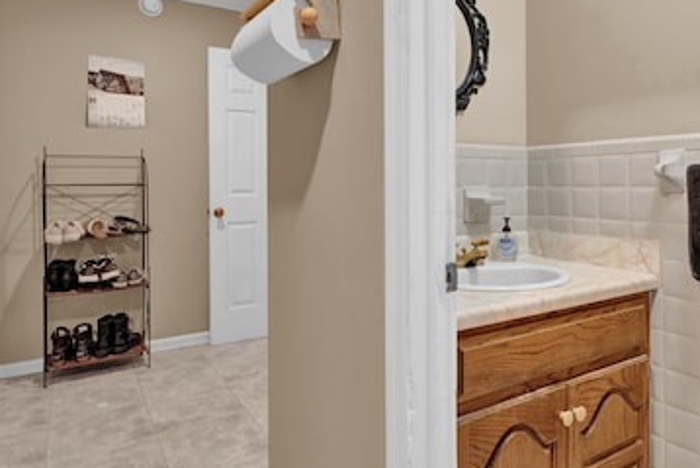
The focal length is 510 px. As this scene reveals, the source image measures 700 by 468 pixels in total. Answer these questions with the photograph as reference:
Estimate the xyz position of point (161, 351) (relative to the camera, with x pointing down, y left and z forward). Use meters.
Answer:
(0.76, 1.24, 3.71)

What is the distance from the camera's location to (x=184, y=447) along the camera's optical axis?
2.41 m

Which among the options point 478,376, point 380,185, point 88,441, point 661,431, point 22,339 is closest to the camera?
point 380,185

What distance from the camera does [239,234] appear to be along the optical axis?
3.85m

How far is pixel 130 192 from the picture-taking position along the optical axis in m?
3.53

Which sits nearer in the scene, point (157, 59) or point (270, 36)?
point (270, 36)

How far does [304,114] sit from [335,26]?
0.96ft

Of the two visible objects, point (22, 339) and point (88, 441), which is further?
point (22, 339)

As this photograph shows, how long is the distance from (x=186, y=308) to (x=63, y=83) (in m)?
1.66

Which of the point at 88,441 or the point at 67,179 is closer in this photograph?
the point at 88,441

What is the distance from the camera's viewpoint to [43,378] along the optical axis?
3.20 metres

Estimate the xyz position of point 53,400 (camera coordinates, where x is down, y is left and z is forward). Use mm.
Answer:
(844, 1529, 2976)

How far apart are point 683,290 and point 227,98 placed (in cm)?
313

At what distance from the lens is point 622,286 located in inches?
59.1

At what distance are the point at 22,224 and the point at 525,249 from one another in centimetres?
293

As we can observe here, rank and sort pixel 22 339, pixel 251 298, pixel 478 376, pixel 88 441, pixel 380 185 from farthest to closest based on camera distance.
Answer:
pixel 251 298
pixel 22 339
pixel 88 441
pixel 478 376
pixel 380 185

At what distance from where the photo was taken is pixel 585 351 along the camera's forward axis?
145cm

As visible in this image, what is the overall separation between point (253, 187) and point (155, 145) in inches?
28.1

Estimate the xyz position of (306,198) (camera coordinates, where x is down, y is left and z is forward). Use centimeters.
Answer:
(-10, 11, 138)

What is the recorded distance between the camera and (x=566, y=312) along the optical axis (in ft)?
4.56

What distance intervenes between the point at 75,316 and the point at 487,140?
9.18 ft

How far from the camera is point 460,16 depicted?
186cm

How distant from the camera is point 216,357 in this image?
3579 millimetres
